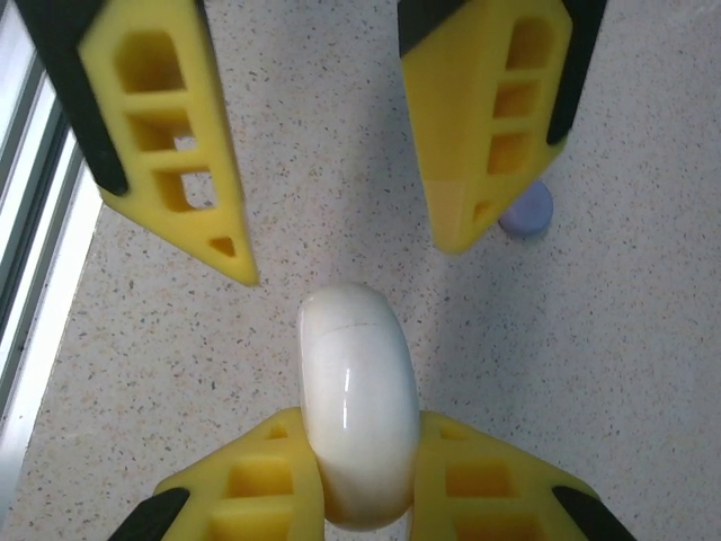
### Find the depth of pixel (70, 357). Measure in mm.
That's 273 millimeters.

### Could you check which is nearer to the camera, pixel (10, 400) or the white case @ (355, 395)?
The closer one is the white case @ (355, 395).

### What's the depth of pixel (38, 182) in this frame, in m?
0.274 meters from the camera.

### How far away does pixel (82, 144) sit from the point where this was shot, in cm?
Roughly 8.1 centimeters from the viewpoint.

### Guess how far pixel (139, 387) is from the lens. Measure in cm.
It's roughly 28.4 centimeters from the lens.

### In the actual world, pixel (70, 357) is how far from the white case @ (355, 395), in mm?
My estimate is 274 millimeters.

